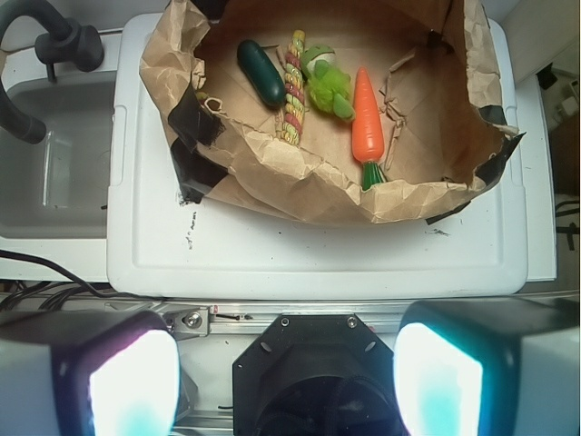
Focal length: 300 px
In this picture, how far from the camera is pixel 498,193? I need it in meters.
0.293 m
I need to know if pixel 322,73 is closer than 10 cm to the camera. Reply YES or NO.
NO
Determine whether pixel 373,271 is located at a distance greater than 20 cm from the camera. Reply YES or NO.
YES
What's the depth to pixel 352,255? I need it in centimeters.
28.6 cm
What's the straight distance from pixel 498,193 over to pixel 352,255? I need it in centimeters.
16.7 cm
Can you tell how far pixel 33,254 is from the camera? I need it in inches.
12.3 in
